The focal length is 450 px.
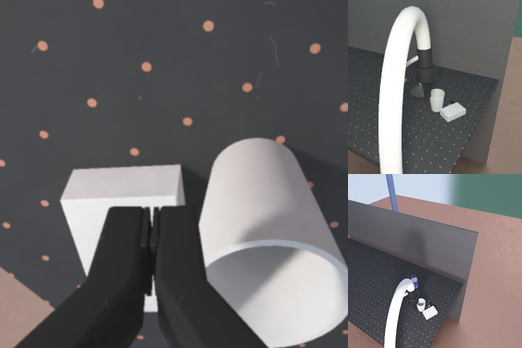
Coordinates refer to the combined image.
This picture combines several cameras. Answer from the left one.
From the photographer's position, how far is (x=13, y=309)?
6.132ft

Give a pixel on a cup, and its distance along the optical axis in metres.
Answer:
[272, 277], 0.222 metres

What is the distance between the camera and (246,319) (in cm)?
20.6

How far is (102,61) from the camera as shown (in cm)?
21.7

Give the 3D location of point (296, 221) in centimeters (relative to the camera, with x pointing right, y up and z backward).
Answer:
(4.7, -1.8, -17.1)

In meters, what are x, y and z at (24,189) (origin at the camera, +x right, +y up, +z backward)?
(-0.088, -0.009, -0.267)

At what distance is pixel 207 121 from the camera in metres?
0.231

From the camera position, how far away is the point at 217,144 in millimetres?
239

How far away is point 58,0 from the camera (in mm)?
202

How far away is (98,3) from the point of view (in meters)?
0.201

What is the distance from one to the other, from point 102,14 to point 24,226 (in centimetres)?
14.5

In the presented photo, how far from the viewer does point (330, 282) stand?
0.632ft
